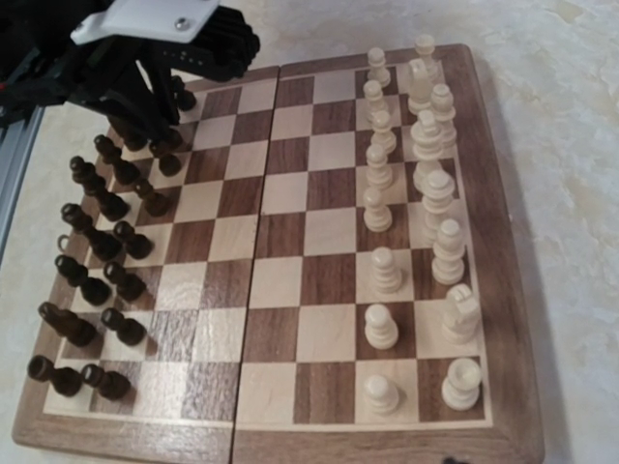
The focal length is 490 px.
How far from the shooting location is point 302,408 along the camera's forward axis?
229mm

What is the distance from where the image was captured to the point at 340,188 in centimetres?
29.5

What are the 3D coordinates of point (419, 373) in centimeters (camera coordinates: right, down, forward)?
(5.4, 6.7, 22.5)

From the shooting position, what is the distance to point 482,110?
0.305 metres

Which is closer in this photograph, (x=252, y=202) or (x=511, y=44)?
(x=252, y=202)

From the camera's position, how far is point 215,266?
285 mm

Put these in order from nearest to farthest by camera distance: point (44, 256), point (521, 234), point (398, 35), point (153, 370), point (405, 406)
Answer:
point (405, 406)
point (153, 370)
point (521, 234)
point (44, 256)
point (398, 35)

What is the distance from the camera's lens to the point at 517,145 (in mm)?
314

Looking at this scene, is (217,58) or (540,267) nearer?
(217,58)

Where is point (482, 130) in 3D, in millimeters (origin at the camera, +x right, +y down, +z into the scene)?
(111, -64, 296)

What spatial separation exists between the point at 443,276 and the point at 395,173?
0.255 feet

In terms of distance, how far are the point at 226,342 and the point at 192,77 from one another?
27.7cm

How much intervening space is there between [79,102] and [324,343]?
216mm

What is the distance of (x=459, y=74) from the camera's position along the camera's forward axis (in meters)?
0.327

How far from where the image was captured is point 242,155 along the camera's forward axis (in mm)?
330

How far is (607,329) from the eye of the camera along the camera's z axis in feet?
0.776

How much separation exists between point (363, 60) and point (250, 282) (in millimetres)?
192

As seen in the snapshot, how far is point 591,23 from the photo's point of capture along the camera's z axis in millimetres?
363

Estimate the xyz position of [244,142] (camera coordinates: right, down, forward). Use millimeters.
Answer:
(-42, -62, 336)

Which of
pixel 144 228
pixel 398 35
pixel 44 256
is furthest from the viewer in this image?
pixel 398 35

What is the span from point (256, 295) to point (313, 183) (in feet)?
0.261

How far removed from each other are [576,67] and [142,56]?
0.314 meters
